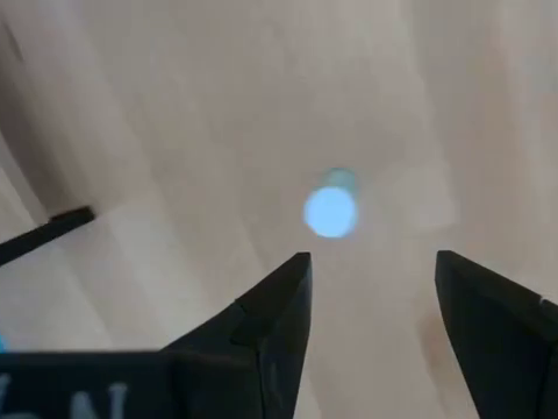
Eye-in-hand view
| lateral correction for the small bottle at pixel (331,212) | Left. |
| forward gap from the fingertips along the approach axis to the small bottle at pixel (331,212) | 0.077m. |
